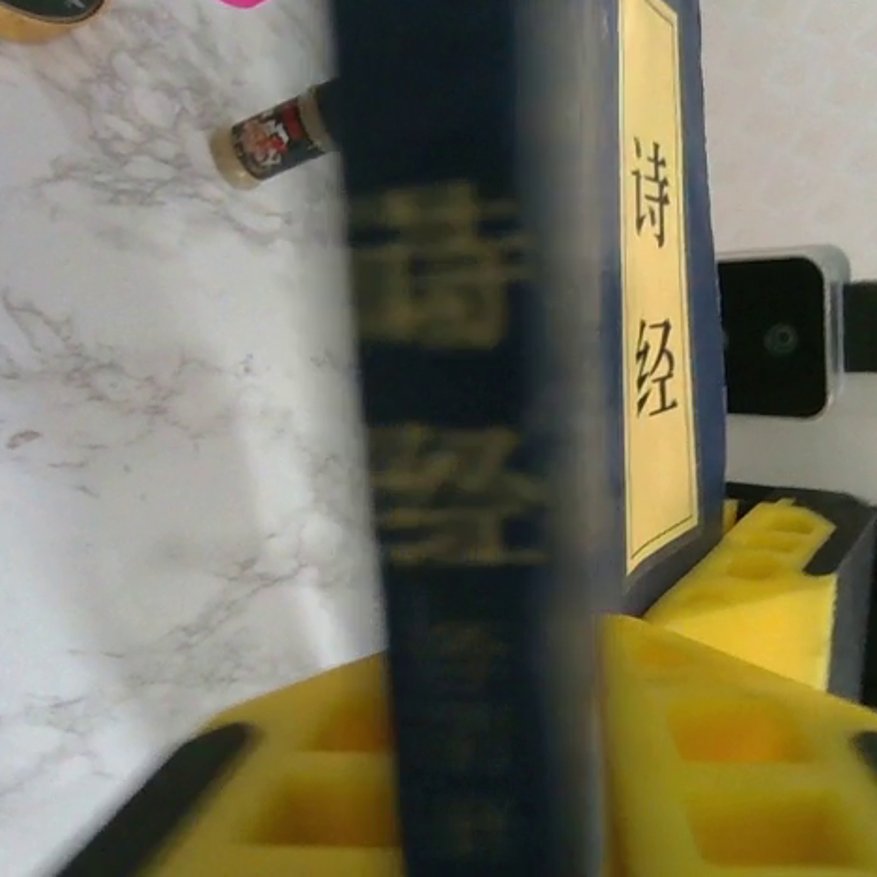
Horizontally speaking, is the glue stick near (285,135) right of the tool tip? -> no
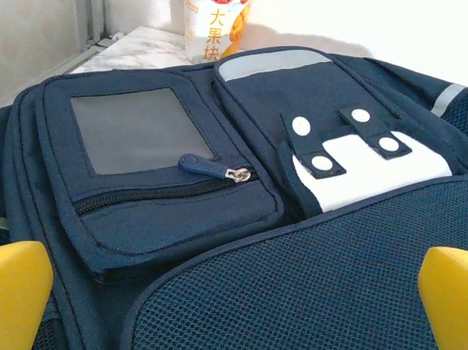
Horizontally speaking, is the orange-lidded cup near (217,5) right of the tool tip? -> no
